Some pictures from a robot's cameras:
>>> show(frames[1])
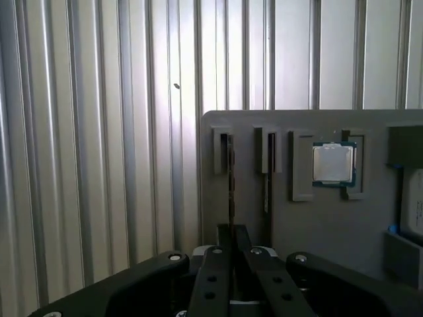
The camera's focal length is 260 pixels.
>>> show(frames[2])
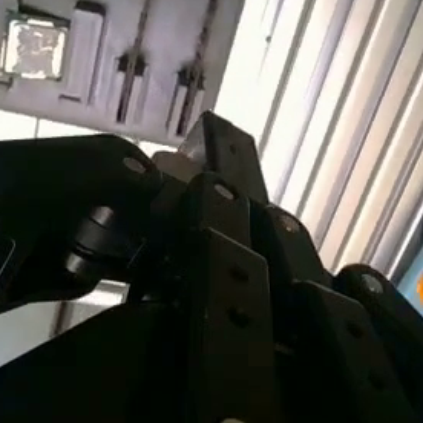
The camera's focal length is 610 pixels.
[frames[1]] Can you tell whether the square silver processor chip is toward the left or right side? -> right
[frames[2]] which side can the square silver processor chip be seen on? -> left
